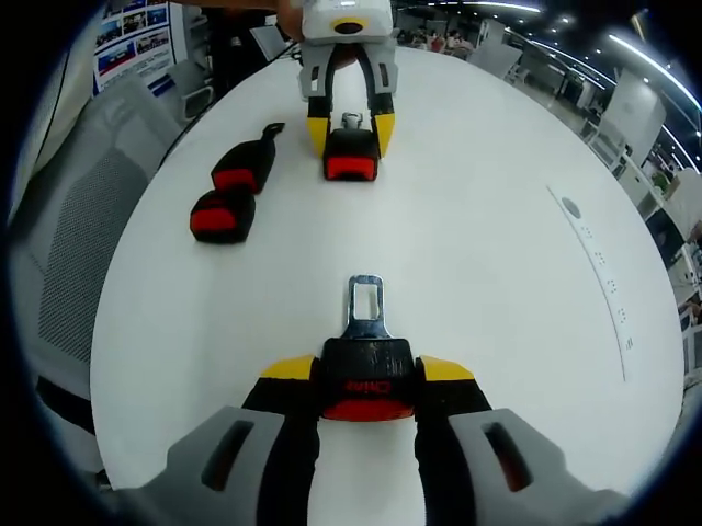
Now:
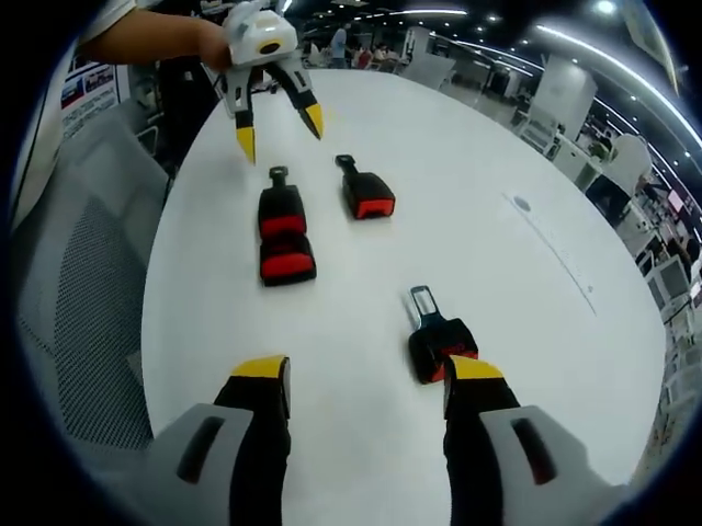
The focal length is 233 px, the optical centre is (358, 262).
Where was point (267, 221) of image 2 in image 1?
[220, 173]
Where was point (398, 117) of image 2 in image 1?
[443, 90]
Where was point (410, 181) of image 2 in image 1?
[426, 149]
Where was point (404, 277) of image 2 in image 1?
[359, 261]
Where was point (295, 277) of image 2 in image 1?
[222, 236]
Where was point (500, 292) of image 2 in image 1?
[508, 318]
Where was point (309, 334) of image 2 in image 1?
[213, 302]
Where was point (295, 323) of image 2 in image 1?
[207, 286]
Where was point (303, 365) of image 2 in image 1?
[195, 333]
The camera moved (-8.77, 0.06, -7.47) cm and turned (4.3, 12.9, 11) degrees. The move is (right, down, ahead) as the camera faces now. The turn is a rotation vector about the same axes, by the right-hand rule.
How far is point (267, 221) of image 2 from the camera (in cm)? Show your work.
In image 1: (220, 173)
Lens distortion: too large to triangulate
Depth by eye ≈ 22.3 cm
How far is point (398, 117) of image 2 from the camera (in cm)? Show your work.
In image 1: (443, 90)
Lens distortion: too large to triangulate
Depth by eye ≈ 55.0 cm
